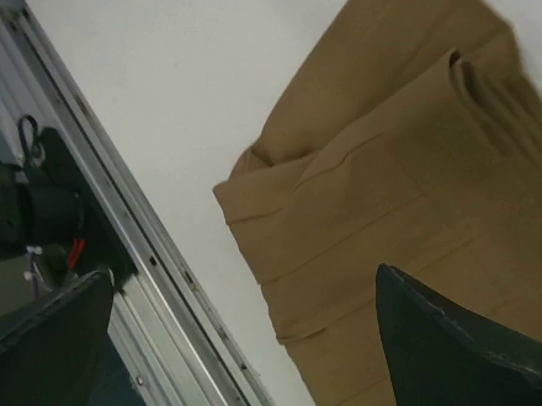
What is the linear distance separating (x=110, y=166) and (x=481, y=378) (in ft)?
1.428

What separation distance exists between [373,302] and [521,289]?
0.089 meters

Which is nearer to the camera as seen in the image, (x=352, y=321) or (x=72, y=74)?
(x=352, y=321)

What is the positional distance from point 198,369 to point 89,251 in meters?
0.163

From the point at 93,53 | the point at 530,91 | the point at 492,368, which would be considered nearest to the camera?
the point at 492,368

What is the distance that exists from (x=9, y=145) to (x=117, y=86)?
198mm

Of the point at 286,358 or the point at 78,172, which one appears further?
the point at 78,172

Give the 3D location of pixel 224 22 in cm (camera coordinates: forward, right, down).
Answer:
(39.3, -3.7, -14.4)

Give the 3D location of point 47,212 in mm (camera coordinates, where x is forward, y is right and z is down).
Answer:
(447, -208, 9)

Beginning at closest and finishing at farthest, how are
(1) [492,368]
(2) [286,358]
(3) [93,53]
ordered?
(1) [492,368]
(2) [286,358]
(3) [93,53]

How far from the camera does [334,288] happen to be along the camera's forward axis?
33.7 cm

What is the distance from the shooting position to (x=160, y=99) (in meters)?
0.431

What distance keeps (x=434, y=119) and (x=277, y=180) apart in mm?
117

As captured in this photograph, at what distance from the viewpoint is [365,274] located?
0.327 meters

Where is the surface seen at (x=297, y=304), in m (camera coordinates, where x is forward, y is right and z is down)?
(0.351, 0.019, 0.074)

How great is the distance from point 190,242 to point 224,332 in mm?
82

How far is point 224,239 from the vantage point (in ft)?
1.306

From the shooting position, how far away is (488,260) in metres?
0.293

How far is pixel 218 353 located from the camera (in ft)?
1.329

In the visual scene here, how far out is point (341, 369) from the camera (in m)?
0.324

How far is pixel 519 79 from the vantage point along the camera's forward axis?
0.918 feet

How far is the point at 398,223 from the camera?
1.038 feet
